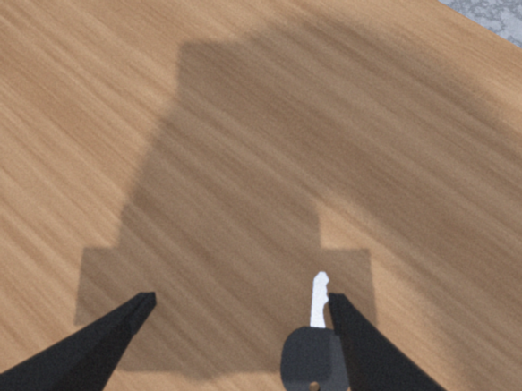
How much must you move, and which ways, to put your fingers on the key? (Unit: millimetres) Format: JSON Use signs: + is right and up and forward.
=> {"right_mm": 28, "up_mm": -17, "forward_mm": -13}
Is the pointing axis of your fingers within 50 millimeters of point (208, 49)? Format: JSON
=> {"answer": false}
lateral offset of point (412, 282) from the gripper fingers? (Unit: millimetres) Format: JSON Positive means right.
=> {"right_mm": 68}
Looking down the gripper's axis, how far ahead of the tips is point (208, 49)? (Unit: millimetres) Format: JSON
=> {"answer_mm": 71}
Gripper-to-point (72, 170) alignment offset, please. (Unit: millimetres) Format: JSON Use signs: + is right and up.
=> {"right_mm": -78, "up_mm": 45}
